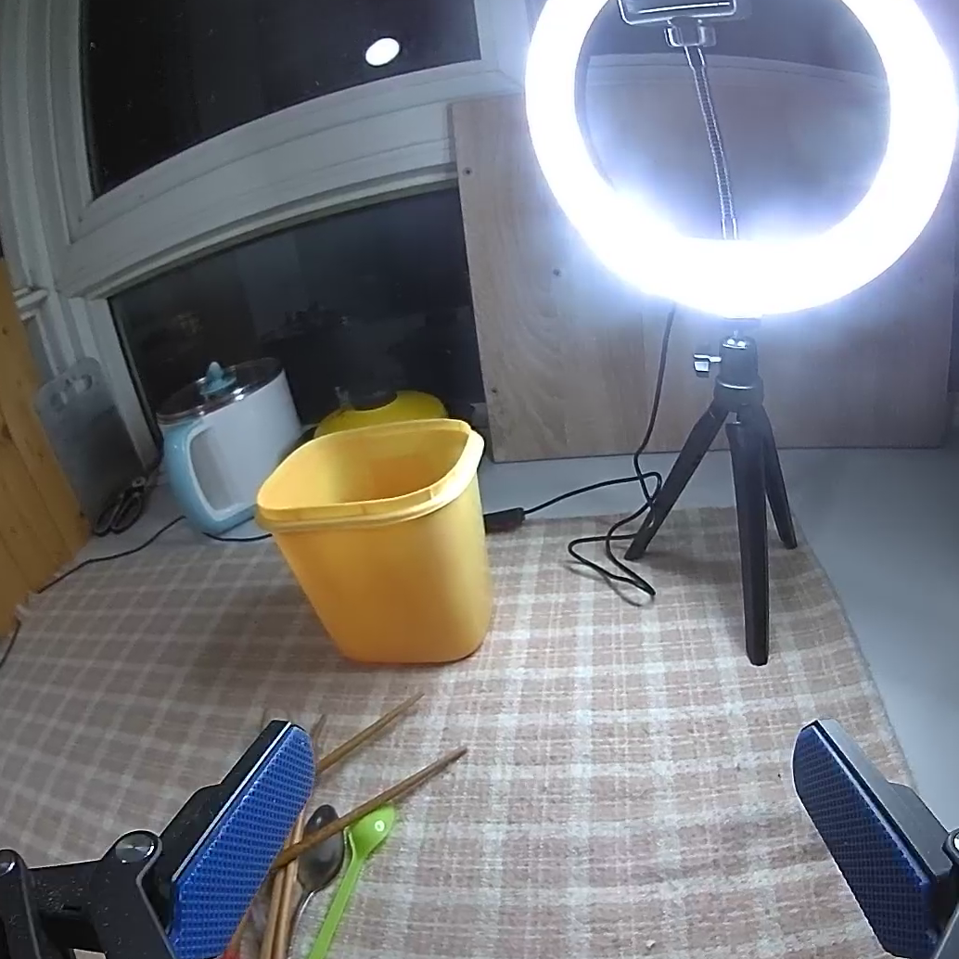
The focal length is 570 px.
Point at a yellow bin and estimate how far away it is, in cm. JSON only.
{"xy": [389, 556], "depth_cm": 32.2}
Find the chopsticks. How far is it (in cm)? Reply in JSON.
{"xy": [372, 806], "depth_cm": 29.1}
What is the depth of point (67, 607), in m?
0.489
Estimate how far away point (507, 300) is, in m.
0.539
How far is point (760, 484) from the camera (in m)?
0.339
